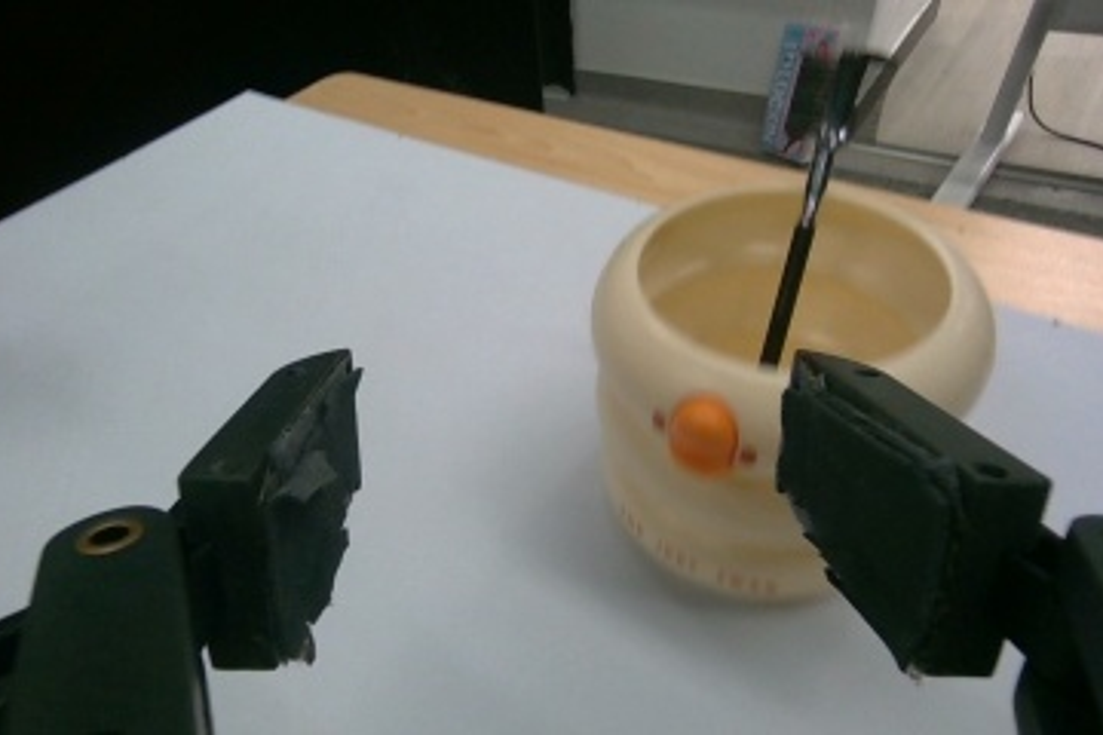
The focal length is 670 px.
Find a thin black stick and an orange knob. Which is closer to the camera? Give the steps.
Thin black stick: at (798, 249), depth ≈ 20.3 cm
Orange knob: at (709, 430), depth ≈ 15.7 cm
Depths: 15.7 < 20.3
Answer: orange knob
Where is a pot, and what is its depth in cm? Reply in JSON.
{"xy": [681, 519], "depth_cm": 19.6}
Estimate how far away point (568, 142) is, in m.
0.492
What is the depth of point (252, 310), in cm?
36.6
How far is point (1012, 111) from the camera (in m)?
1.360
